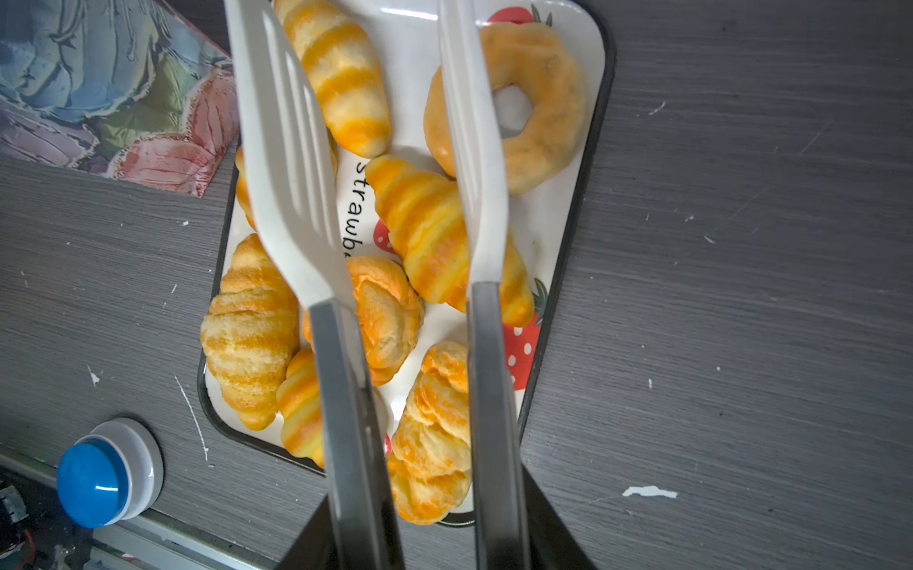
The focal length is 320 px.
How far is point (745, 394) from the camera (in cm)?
21.1
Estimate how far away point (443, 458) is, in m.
0.200
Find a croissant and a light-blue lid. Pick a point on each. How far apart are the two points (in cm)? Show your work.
Croissant: pixel (248, 329), depth ≈ 22.6 cm
Light-blue lid: pixel (93, 483), depth ≈ 27.6 cm
Difference across the image ≈ 21.1 cm
Depth difference = 27.6 − 22.6 = 5.0 cm
Straight-line distance = √(difference across the image² + depth difference²) = √(21.1² + 5.0²) = 21.7 cm
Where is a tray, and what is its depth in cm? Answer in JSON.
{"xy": [401, 24], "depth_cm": 24.5}
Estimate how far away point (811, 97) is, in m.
0.199
